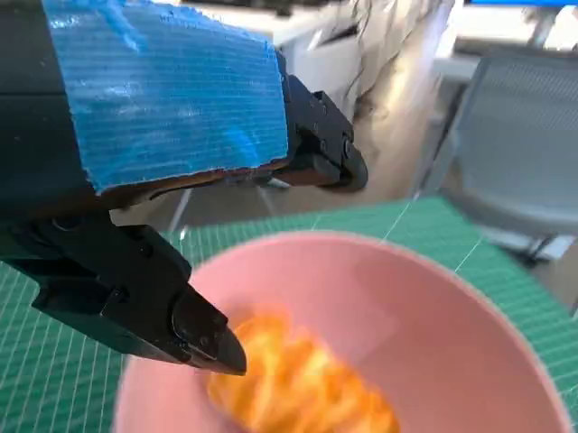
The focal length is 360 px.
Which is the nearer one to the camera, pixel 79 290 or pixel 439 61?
pixel 79 290

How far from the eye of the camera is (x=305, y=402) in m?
0.186

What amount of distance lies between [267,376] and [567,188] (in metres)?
0.904

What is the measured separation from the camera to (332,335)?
253 mm

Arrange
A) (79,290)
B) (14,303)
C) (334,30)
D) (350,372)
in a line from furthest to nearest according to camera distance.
1. (334,30)
2. (14,303)
3. (350,372)
4. (79,290)

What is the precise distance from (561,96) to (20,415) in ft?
3.097

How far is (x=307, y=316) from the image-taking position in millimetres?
251

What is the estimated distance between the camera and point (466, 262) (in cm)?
36.7

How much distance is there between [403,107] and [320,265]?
236.9 cm

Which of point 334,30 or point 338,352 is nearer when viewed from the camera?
point 338,352

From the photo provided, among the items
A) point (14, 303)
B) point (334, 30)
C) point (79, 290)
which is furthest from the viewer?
point (334, 30)

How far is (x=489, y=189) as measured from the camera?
897mm

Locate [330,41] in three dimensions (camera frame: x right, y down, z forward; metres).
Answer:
(0.169, -0.707, 1.407)

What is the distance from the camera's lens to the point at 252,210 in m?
1.455

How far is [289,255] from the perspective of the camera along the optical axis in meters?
0.238

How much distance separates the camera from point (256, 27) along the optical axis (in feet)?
3.459

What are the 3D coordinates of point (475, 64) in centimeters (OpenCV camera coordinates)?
(44.1, -36.3, 82.4)

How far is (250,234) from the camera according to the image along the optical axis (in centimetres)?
38.9

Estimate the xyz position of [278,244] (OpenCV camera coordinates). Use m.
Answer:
(-0.006, 0.017, 0.234)

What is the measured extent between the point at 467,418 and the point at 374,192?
138.6 centimetres

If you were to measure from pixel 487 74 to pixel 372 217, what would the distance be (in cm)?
55.2

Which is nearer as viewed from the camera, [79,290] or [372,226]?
[79,290]

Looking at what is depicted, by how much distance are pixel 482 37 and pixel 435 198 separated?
661mm
